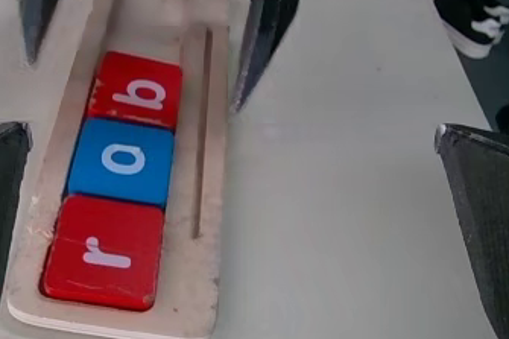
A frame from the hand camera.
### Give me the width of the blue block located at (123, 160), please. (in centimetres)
3.2 cm

